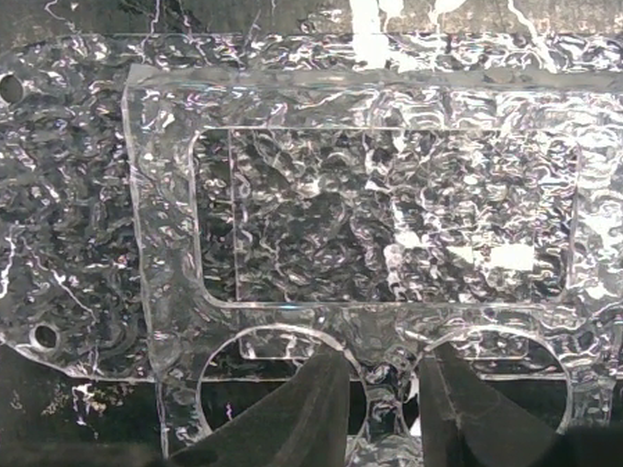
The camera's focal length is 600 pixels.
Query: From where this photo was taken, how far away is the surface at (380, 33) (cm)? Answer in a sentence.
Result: The surface at (380, 33) lies at roughly 19.7 centimeters from the camera.
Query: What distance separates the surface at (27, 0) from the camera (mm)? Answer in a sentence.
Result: Along the camera's viewing axis, the surface at (27, 0) is 209 millimeters out.
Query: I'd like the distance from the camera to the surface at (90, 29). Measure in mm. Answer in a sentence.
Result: The distance between the lens and the surface at (90, 29) is 208 millimeters.
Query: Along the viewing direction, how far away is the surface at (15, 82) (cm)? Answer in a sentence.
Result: The distance between the lens and the surface at (15, 82) is 21.3 centimeters.
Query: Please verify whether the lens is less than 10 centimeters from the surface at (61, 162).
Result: No
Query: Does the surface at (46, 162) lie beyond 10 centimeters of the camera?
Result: Yes
